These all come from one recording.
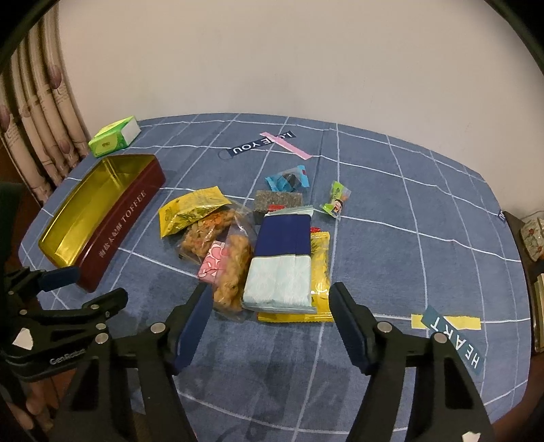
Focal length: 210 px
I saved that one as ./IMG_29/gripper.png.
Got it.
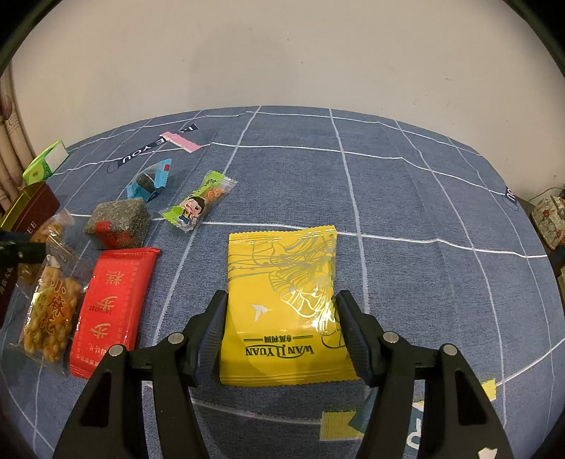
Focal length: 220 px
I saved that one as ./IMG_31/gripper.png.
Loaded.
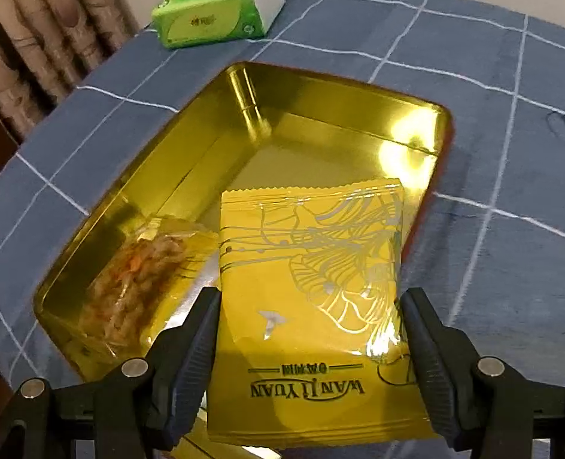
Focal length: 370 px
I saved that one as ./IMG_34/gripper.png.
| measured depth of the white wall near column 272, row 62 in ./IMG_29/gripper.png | 35.8 cm. |
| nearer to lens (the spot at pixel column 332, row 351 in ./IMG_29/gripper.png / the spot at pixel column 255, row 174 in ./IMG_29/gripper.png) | The spot at pixel column 332, row 351 in ./IMG_29/gripper.png. |
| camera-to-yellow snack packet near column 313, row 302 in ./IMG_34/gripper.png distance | 10.9 cm. |
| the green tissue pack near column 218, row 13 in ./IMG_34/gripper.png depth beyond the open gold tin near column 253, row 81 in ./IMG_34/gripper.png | 7.0 cm. |
